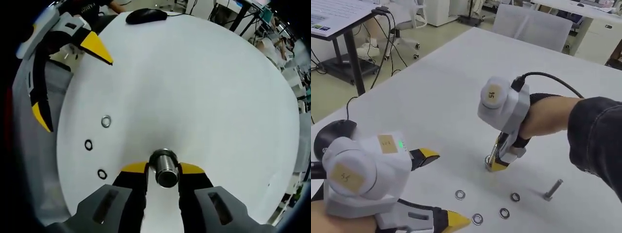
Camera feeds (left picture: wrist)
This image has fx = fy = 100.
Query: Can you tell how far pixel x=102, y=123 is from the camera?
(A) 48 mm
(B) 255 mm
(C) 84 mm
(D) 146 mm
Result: D
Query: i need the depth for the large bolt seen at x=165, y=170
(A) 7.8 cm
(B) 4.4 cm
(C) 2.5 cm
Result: A
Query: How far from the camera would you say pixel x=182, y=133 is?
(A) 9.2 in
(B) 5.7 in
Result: B
